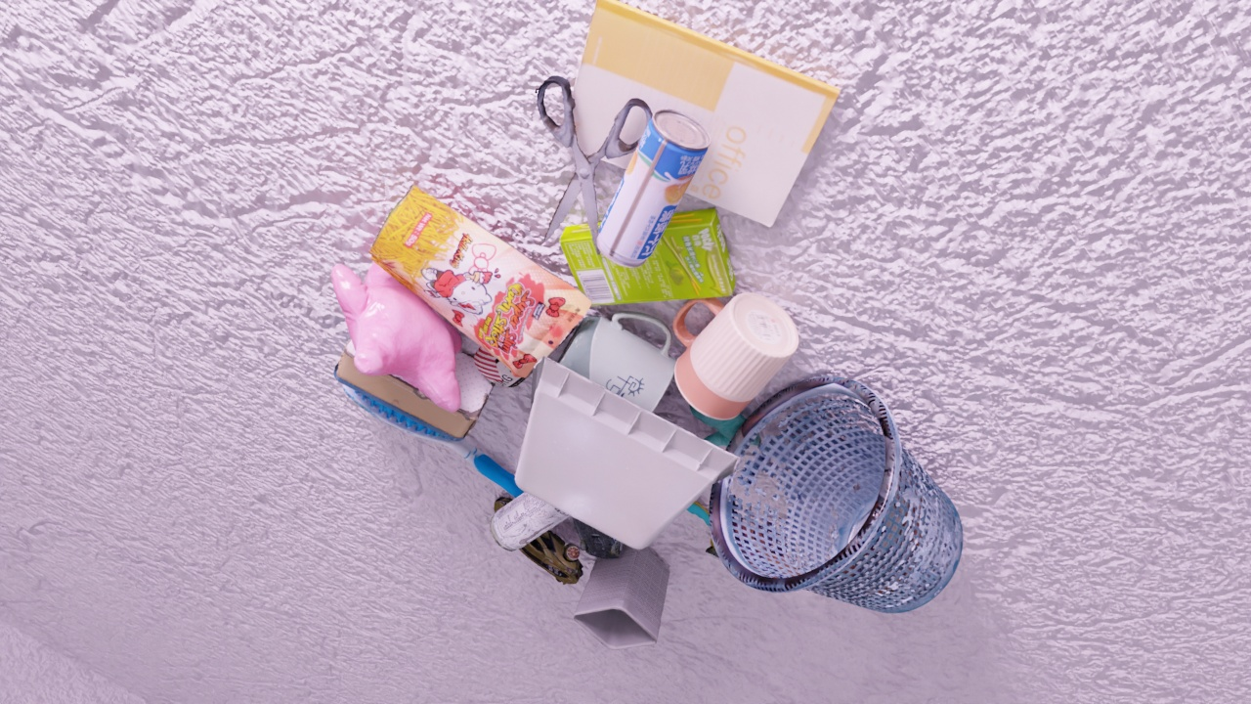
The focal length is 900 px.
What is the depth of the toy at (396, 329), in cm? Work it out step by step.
Opposite edges: (334, 291), (459, 389)
True size ≈ 16.8 cm
Apparent size = √((459 - 334)² + (389 - 291)²) = 159 px
Distance = focal length × true size / apparent size = 900 × 16.8 / 159 = 95.1 cm
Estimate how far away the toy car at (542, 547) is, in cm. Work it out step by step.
Opposite edges: (494, 508), (582, 574)
True size ≈ 15.2 cm
Apparent size = √((582 - 494)² + (574 - 508)²) = 110 px
Distance = focal length × true size / apparent size = 900 × 15.2 / 110 = 124.4 cm
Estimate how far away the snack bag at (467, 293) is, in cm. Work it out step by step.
Opposite edges: (393, 208), (560, 344)
True size ≈ 21.5 cm
Apparent size = √((560 - 393)² + (344 - 208)²) = 215 px
Distance = focal length × true size / apparent size = 900 × 21.5 / 215 = 90.0 cm
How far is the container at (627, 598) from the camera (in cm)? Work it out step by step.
Opposite edges: (626, 548), (625, 648)
True size ≈ 13.5 cm
Apparent size = √((626 - 625)² + (648 - 548)²) = 100 px
Distance = focal length × true size / apparent size = 900 × 13.5 / 100 = 121.5 cm
